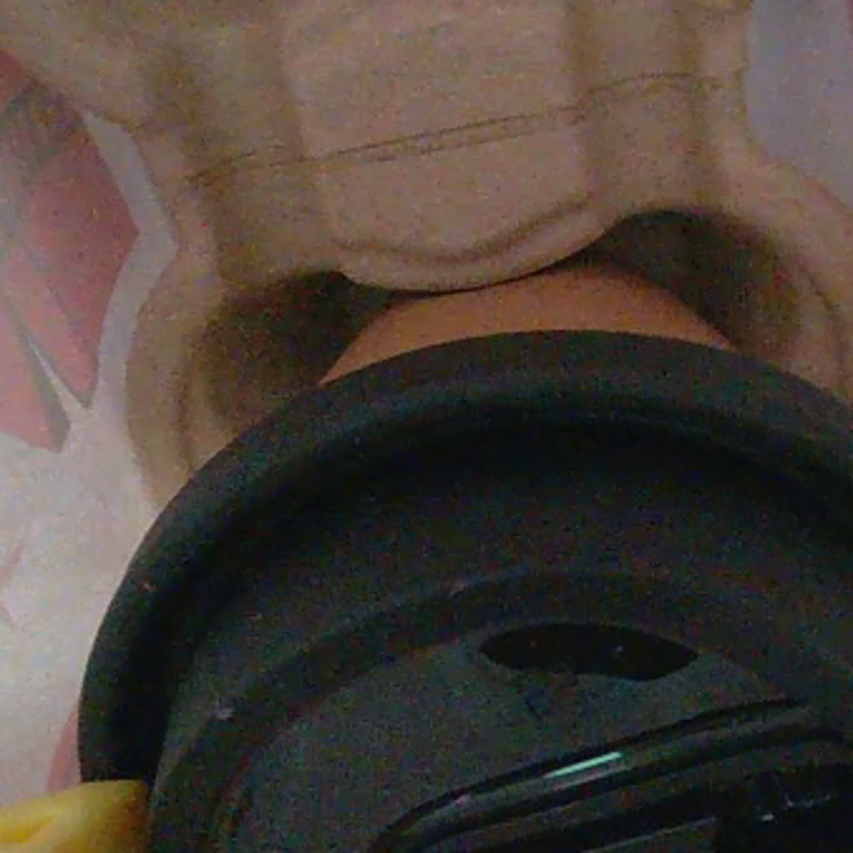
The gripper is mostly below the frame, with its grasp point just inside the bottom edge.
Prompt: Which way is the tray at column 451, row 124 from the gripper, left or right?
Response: Left.

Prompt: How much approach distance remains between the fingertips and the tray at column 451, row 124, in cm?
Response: Around 4.0 cm.

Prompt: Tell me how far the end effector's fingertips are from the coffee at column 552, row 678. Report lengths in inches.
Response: Around 1.1 in.

